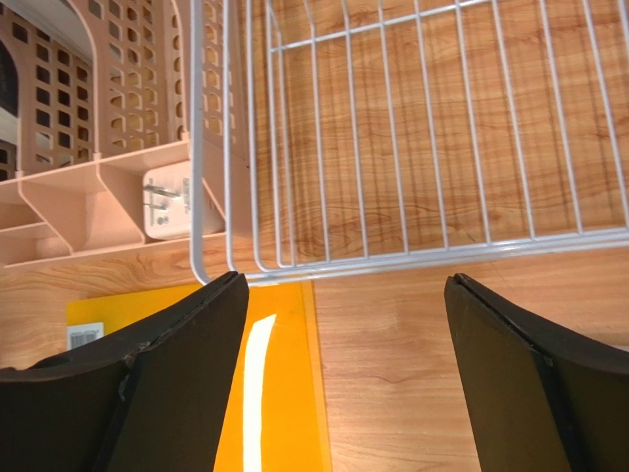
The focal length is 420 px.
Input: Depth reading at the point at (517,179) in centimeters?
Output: Estimated at 30.9 cm.
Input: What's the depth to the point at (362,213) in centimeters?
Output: Close to 34.0 cm.
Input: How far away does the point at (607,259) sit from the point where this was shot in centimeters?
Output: It's 28.4 cm away.
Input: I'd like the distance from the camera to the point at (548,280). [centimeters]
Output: It's about 29.6 cm away.
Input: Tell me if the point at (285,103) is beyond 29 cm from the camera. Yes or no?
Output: Yes
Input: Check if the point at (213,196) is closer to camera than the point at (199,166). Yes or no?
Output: No
